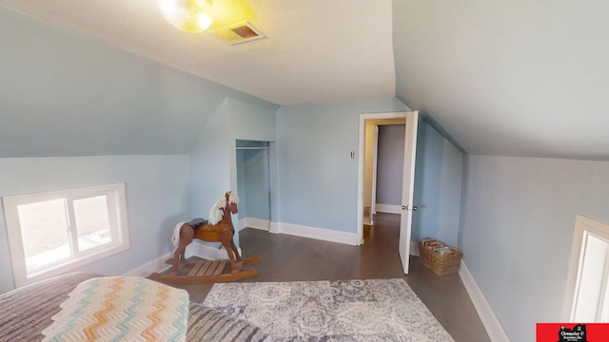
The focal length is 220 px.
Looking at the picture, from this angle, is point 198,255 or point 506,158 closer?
point 506,158

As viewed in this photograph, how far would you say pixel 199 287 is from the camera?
246 centimetres

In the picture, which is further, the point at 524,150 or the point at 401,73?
the point at 401,73

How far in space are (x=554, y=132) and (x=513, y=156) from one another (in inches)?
34.9

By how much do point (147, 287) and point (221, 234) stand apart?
4.37 feet

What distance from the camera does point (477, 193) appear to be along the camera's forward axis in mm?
2418

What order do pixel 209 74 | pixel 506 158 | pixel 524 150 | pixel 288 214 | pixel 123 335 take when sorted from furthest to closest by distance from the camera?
pixel 288 214, pixel 209 74, pixel 506 158, pixel 524 150, pixel 123 335

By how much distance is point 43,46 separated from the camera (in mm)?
1364

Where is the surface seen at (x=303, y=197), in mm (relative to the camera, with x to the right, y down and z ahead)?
(-25, 459, 3865)

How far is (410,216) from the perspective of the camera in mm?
2604

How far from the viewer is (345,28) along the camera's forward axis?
4.57 feet

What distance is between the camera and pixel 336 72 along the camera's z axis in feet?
7.13

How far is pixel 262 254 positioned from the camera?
3258 millimetres

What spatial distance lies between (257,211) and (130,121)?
101 inches

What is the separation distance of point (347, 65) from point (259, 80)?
96 cm

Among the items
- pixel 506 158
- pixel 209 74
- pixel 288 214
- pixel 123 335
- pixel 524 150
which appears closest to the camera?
pixel 123 335

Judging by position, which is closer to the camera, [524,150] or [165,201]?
[524,150]

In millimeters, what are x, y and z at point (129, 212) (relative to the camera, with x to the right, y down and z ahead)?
(-2041, 484, 2574)

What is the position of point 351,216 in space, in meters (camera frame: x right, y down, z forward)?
(0.76, 0.73, 3.55)

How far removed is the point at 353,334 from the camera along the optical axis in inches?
72.1

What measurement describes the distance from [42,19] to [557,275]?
3.25m

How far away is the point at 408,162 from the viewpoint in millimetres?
2811

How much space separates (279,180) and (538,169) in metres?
3.25
